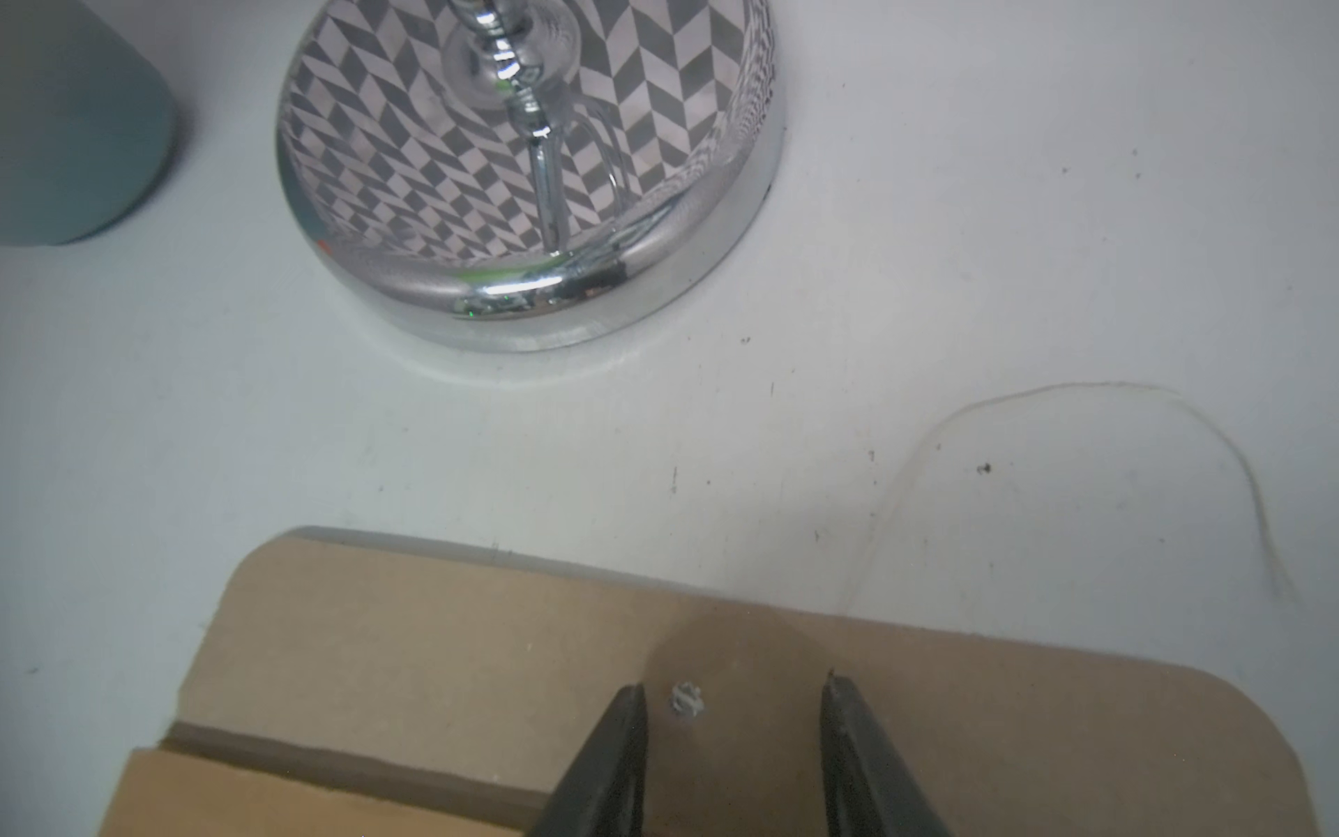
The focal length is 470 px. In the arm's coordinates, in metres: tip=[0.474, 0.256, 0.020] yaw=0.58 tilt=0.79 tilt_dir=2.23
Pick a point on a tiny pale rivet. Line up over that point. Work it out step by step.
Tiny pale rivet: pixel (685, 700)
Spot straight below the gripper: (721, 695)
Gap right in the picture ≈ -0.008 m
Gap up in the picture ≈ -0.002 m
Picture right, in the arm's axes = (cos(yaw), sin(yaw)) = (cos(0.58), sin(0.58)) = (0.836, 0.548)
Picture up, in the arm's axes = (-sin(yaw), cos(yaw)) = (-0.548, 0.836)
Move = gap right × picture right + gap up × picture up = -0.008 × (0.836, 0.548) + (-0.002) × (-0.548, 0.836) = (-0.006, -0.006) m
Goal = tip + move = (0.474, 0.256) + (-0.006, -0.006) = (0.468, 0.250) m
Distance to move = √((-0.006)² + (-0.006)²) = 0.008 m
Lined up to begin with (within 0.02 m)? 0.008 < 0.02, so yes
